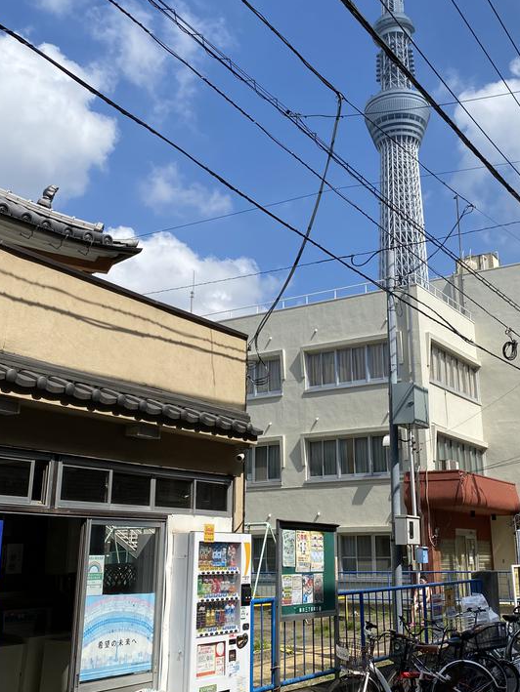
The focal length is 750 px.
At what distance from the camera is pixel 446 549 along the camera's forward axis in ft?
87.3

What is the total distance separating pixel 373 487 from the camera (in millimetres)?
26424

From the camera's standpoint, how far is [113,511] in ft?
23.8

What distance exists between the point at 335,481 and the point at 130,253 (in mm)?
17662

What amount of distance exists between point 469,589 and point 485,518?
16548mm

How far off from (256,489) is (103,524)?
2255cm

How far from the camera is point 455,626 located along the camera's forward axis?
1237 centimetres

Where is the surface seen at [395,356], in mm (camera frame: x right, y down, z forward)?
(2741, 219, 15098)

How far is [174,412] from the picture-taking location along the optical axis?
7.42 m

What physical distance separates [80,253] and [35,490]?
530cm

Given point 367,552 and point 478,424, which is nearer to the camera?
point 367,552

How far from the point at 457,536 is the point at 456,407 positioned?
15.9 feet

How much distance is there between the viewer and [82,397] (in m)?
6.57

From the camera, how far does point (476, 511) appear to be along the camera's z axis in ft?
89.0

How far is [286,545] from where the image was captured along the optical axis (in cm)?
903

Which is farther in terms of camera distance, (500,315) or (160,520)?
(500,315)

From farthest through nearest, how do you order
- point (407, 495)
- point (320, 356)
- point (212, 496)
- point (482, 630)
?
1. point (320, 356)
2. point (407, 495)
3. point (482, 630)
4. point (212, 496)

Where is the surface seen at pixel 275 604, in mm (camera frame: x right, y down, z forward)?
(181, 2936, 8736)

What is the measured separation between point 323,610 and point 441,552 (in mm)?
18347

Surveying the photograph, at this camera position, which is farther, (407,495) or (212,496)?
(407,495)

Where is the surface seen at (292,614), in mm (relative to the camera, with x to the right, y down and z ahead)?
(387, 3092, 8859)

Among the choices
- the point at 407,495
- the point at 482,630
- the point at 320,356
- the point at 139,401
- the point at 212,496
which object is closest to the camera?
the point at 139,401

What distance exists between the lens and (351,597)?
32.5ft
